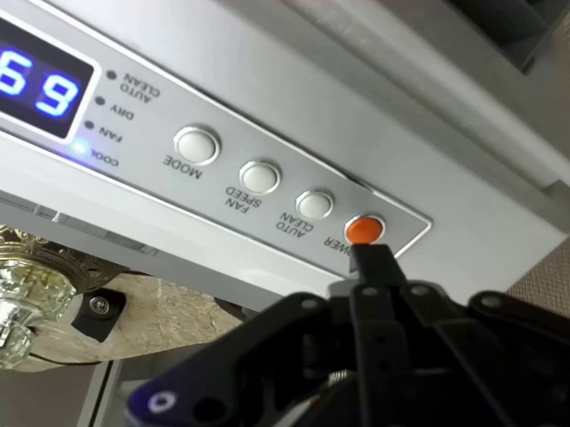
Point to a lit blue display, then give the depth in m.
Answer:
(24,82), 0.137 m

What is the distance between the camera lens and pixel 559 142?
183 millimetres

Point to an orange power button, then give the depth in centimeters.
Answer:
(364, 228), 18.7 centimeters

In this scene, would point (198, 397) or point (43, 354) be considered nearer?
point (198, 397)

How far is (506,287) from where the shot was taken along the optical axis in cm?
22.1

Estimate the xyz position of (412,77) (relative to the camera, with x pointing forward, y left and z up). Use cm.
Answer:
(15.8, -4.6, 4.9)

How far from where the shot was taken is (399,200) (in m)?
0.181

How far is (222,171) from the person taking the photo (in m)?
0.165

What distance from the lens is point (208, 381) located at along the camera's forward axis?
0.090 m

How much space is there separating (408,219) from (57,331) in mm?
887

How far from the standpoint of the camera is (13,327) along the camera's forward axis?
0.571 m

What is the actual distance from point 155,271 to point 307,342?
203mm

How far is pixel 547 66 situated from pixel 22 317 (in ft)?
2.101

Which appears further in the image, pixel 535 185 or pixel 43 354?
pixel 43 354

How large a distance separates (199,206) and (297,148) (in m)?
0.046

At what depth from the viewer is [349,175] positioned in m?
0.171

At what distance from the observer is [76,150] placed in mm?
154

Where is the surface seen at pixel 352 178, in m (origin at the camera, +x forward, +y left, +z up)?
(0.172, -0.027, 0.014)
